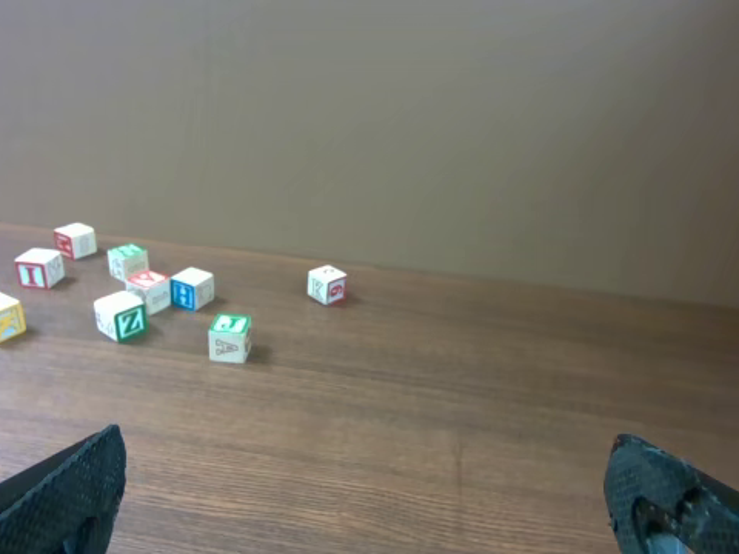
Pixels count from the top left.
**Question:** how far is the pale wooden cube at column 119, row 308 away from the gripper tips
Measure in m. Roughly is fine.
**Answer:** approx. 0.40 meters

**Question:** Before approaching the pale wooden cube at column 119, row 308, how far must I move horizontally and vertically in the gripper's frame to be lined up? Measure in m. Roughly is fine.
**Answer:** left 0.22 meters and down 0.13 meters

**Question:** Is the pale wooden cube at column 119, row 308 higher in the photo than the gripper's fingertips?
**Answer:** yes

